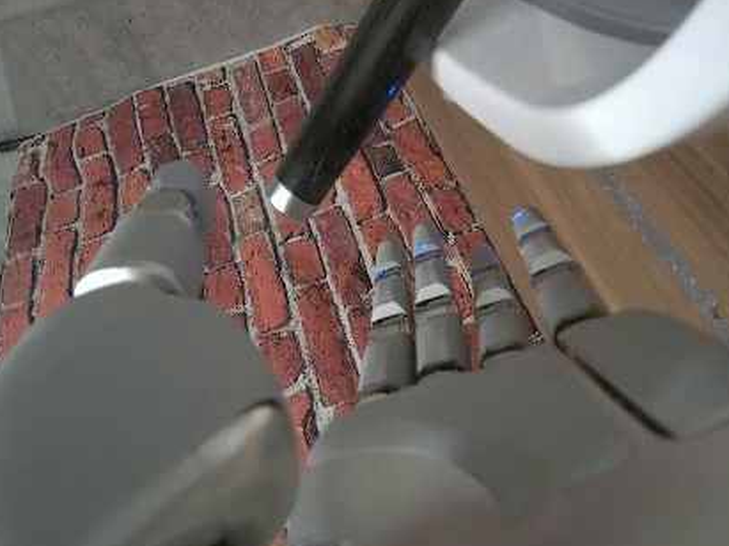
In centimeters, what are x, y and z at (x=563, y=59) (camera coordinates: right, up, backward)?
(6.0, 5.9, -11.7)

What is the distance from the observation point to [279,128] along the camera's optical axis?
82.2 centimetres

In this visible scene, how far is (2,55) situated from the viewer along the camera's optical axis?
792 millimetres

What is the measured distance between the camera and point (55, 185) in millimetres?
823

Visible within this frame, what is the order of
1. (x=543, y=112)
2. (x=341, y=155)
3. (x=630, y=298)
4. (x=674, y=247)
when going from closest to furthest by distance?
(x=543, y=112), (x=341, y=155), (x=674, y=247), (x=630, y=298)

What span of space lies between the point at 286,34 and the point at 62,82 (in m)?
0.478

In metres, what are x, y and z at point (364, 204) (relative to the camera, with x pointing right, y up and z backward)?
(0.001, 0.115, -0.721)

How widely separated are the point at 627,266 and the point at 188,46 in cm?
92.4

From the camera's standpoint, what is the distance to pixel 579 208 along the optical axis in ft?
1.318

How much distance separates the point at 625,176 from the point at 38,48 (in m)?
1.033

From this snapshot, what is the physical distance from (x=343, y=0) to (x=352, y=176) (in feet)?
1.398

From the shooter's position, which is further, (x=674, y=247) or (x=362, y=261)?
(x=362, y=261)

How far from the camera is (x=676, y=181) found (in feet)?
0.940

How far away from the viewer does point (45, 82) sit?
84.6cm

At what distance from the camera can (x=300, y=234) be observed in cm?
71.7

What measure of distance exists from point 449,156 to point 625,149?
65.8 centimetres

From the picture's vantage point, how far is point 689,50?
0.060 meters

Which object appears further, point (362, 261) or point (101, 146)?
point (101, 146)

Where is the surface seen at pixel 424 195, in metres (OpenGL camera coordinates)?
(0.110, 0.128, -0.707)

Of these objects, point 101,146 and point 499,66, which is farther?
point 101,146

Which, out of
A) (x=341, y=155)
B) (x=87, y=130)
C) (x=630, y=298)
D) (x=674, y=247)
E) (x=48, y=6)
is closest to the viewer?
(x=341, y=155)

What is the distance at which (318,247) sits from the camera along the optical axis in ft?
2.291

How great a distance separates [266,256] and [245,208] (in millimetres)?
124
